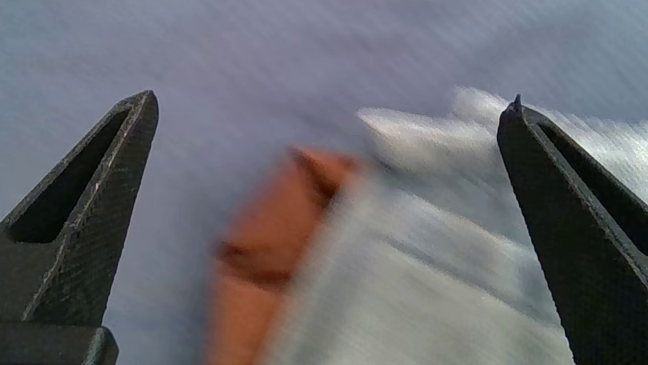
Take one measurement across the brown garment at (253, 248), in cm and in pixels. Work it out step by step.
Real span ≈ 2.5 cm
Edges: (228, 236), (295, 270)
Span in the image = √((295 − 228)² + (270 − 236)²) = 75 px
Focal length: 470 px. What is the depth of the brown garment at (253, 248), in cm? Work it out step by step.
Distance from the camera = focal length × real span / span in the image = 470 × 2.5 / 75 = 15.7 cm
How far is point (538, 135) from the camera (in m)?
0.099
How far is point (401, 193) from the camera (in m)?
0.176
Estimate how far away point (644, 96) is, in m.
0.231
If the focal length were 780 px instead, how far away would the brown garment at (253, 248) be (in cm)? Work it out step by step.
Distance from the camera = focal length × real span / span in the image = 780 × 2.5 / 75 = 26.0 cm
